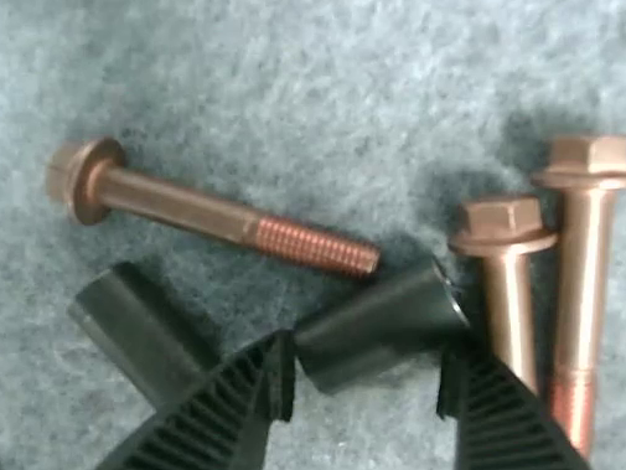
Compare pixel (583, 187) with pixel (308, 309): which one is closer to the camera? pixel (583, 187)
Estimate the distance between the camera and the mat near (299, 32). 12.2 centimeters
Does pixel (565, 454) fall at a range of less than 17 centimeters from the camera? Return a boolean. true
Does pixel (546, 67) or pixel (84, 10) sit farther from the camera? pixel (84, 10)
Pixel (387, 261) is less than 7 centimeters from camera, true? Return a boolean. false
